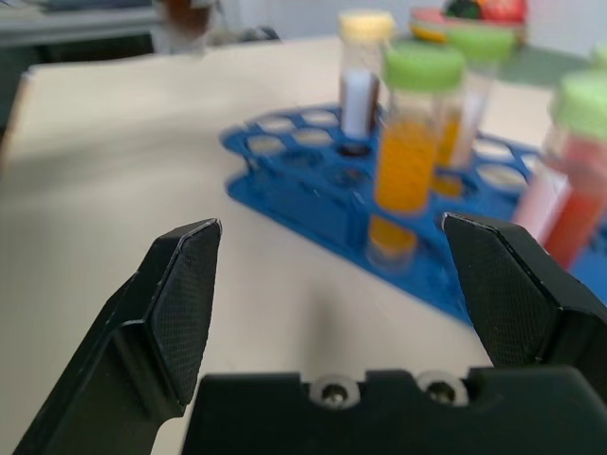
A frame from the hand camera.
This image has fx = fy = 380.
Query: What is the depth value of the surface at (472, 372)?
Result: 0.052 m
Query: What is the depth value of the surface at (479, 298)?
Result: 0.086 m
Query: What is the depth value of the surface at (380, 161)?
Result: 0.185 m
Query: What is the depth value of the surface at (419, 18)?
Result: 0.652 m
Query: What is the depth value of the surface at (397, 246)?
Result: 0.203 m
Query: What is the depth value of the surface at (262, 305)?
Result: 0.195 m
